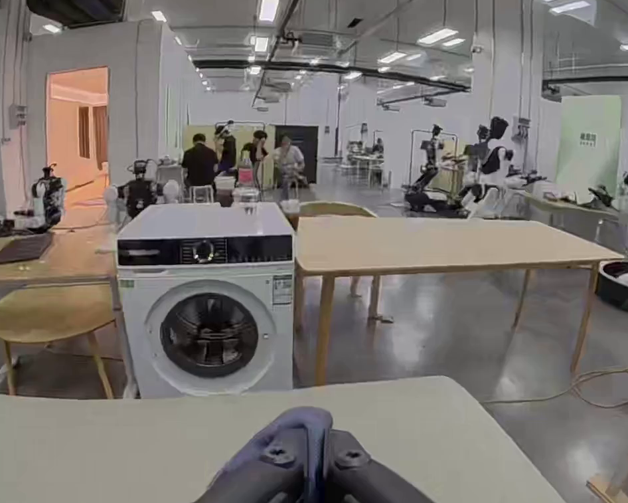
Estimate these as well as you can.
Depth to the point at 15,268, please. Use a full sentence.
The point at 15,268 lies at roughly 1.11 m from the camera.
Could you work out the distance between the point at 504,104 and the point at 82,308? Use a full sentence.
The point at 82,308 lies at a distance from the point at 504,104 of about 6.41 m.
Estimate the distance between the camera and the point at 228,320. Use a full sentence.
The range from the camera to the point at 228,320 is 1.27 m.
